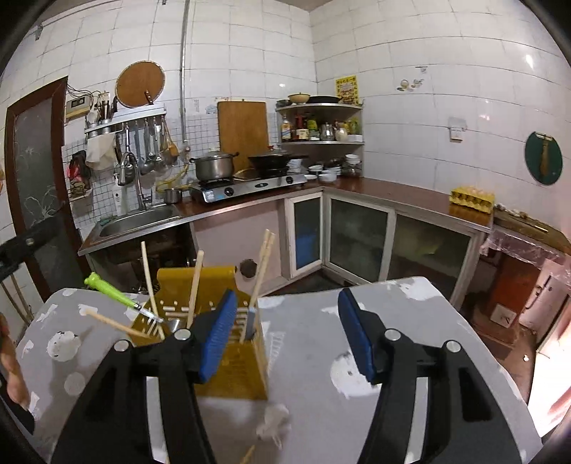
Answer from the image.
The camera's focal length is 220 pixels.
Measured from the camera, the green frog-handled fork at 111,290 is 20.8cm away.
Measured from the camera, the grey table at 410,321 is 33.7cm away.
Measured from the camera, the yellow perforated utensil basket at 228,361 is 19.7cm away.
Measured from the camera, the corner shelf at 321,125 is 169.9cm away.
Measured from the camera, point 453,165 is 115.3cm away.
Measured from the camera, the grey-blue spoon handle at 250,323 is 18.9cm away.
